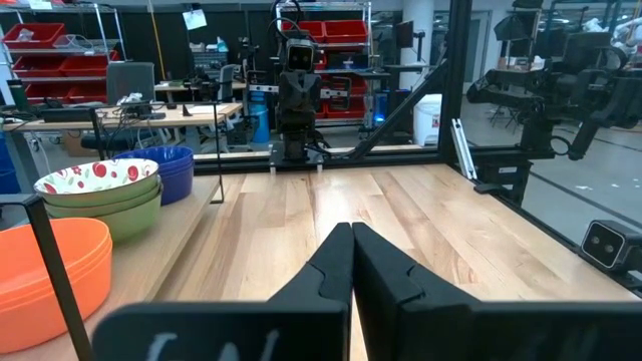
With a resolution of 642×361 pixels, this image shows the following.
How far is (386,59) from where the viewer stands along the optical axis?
3.685m

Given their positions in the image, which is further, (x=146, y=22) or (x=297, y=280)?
(x=146, y=22)

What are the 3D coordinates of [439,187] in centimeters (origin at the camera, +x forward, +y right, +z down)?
(66.1, 23.7, 0.7)

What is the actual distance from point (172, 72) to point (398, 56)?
2.614 m

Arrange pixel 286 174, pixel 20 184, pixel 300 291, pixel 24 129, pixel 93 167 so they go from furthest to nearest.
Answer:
1. pixel 20 184
2. pixel 24 129
3. pixel 286 174
4. pixel 93 167
5. pixel 300 291

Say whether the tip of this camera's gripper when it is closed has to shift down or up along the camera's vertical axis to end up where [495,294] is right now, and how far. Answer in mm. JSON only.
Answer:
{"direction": "down", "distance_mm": 104}

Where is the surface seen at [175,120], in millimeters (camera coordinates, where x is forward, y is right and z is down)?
(1830, -841, -356)

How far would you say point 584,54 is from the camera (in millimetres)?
615

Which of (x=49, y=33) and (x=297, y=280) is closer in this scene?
(x=297, y=280)

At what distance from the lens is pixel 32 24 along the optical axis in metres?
3.455

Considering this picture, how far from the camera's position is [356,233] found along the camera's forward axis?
9.5 cm

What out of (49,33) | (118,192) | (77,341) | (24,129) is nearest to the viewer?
(77,341)

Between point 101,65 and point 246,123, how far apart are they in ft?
7.331

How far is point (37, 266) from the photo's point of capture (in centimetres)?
32.6

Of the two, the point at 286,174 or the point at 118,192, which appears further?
the point at 286,174

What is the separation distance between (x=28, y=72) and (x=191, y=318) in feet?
16.003

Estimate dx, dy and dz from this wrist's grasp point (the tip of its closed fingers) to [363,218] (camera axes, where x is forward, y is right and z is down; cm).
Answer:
(43.1, 5.6, 3.8)

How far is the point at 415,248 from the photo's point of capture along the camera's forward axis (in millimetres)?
451

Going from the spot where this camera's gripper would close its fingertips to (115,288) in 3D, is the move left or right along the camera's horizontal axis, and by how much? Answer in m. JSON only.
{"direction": "left", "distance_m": 0.217}

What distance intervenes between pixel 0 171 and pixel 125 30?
2.019 m

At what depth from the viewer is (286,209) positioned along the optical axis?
582mm

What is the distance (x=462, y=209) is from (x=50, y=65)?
183.66 inches

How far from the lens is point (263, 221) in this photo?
0.539 m

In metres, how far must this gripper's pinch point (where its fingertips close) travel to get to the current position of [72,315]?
0.234

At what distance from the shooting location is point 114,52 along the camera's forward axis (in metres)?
3.621

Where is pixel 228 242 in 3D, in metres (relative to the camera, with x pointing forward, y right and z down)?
(0.480, -0.141, 0.086)

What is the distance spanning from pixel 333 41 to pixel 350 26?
24.4 cm
